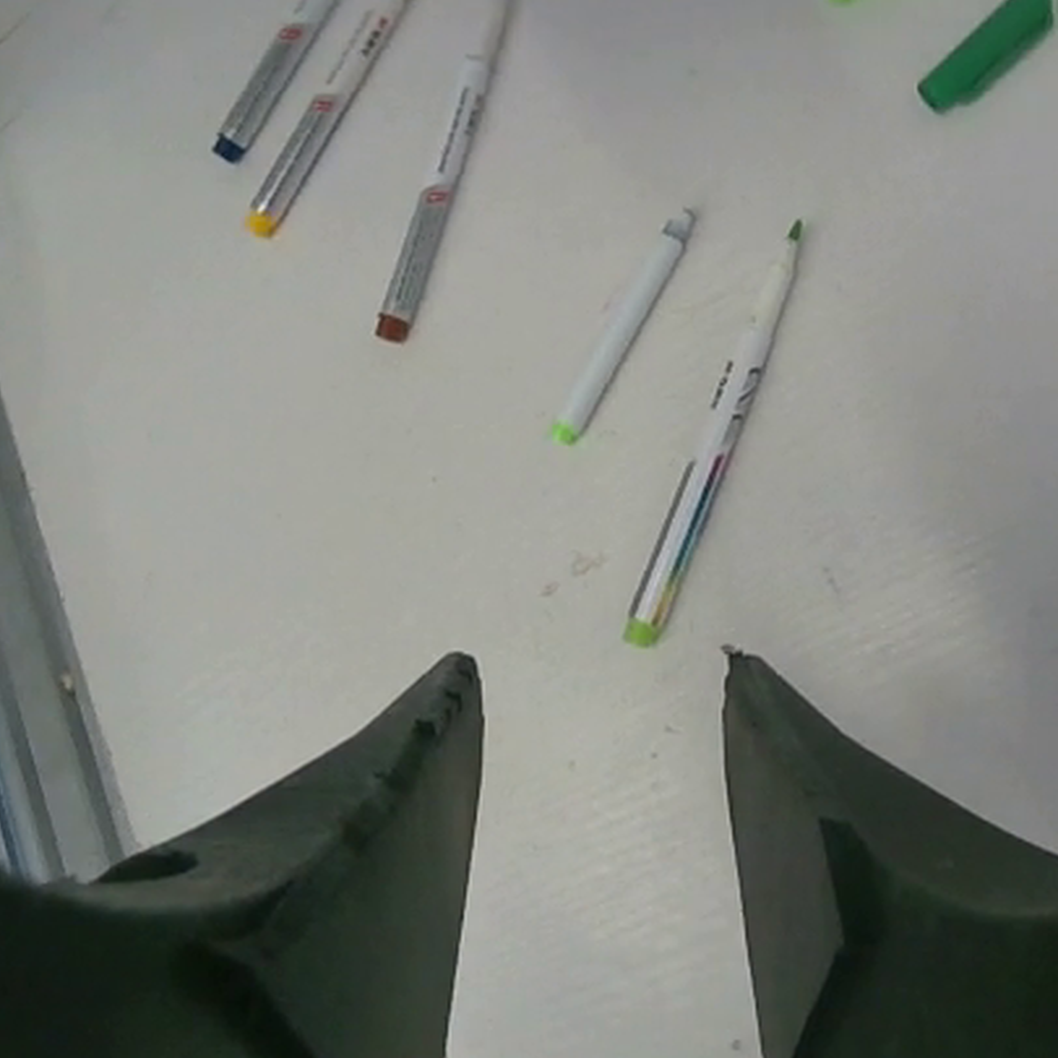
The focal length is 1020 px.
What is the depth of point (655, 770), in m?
0.305
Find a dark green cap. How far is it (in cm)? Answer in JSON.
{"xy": [1017, 27], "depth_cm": 28.2}
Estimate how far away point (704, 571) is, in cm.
30.6
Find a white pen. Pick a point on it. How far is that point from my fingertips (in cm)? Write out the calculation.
Where the fingertips would meet: pixel (604, 677), depth ≈ 14.9 cm
White pen: pixel (642, 295), depth ≈ 31.7 cm
Ahead = object depth - fingertip depth = 31.7 - 14.9 = 16.8 cm
Right of the fingertips ≈ 1.0 cm
Down from the fingertips ≈ -9.9 cm
Distance = sqrt(ahead^2 + right^2 + down^2) = sqrt(16.8^2 + 1.0^2 + (-9.9)^2) = 19.5 cm
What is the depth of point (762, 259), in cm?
31.0
